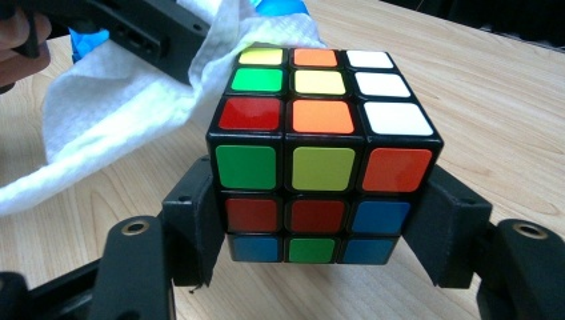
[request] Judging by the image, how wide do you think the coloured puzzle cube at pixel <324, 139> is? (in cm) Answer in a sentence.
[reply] The span of the coloured puzzle cube at pixel <324, 139> from edge to edge is 5.6 cm.
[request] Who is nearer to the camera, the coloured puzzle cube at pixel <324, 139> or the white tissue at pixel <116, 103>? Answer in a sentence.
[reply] Of the white tissue at pixel <116, 103> and the coloured puzzle cube at pixel <324, 139>, the one nearer the lens is the coloured puzzle cube.
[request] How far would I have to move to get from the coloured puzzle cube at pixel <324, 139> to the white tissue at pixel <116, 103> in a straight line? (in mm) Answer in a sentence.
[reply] The distance from the coloured puzzle cube at pixel <324, 139> to the white tissue at pixel <116, 103> is 82 mm.
